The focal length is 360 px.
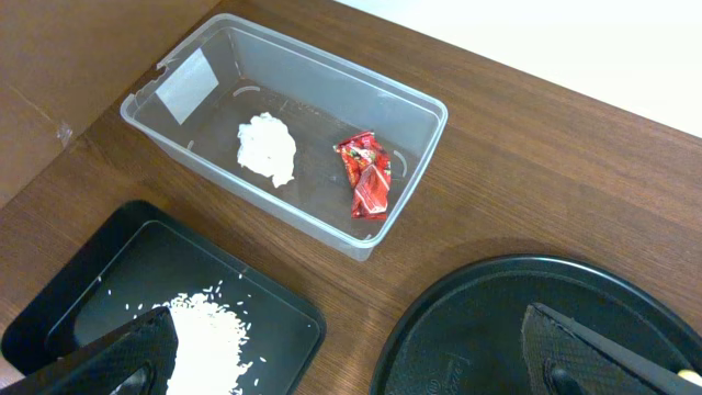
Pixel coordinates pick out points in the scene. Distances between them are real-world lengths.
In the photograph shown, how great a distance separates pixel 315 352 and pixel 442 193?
0.24 m

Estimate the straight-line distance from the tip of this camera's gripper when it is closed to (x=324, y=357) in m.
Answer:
0.30

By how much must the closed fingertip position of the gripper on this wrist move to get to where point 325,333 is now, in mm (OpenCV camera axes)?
(-27, 105, 271)

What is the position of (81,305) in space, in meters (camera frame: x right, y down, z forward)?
(-0.292, 0.115, 0.379)

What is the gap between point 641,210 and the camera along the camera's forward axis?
0.43m

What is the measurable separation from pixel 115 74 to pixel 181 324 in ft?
1.18

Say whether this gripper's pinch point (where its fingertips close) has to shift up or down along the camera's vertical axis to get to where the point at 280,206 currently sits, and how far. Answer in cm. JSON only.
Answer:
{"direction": "up", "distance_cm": 2.6}

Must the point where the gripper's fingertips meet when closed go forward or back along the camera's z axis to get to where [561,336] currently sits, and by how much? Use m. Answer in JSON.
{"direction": "back", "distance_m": 0.017}

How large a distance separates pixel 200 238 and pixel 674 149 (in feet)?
2.02

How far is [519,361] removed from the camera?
358 millimetres

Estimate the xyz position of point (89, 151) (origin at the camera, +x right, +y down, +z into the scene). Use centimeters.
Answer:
(-35.0, -6.2, 46.9)

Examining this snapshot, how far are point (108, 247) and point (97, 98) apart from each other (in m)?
0.22

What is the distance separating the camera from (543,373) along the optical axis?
85 mm

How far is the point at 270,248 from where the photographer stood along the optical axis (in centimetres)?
41.4

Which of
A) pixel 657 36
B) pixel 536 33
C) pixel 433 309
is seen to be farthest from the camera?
pixel 536 33

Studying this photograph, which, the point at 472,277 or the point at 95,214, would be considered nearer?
the point at 472,277

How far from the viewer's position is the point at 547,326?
0.274 ft

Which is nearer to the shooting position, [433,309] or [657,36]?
[433,309]

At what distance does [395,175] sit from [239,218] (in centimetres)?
19.9

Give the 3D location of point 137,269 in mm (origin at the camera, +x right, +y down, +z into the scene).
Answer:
(-241, 80, 396)

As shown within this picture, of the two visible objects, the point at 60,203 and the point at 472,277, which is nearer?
the point at 472,277

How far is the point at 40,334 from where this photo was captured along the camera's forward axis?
35.9cm

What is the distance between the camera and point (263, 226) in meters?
0.42

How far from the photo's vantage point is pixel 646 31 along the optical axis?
16.28 inches

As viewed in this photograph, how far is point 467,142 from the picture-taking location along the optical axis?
1.570ft

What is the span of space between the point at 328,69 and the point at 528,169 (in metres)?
0.28

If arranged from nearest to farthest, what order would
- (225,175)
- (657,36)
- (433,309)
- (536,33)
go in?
(225,175), (433,309), (657,36), (536,33)
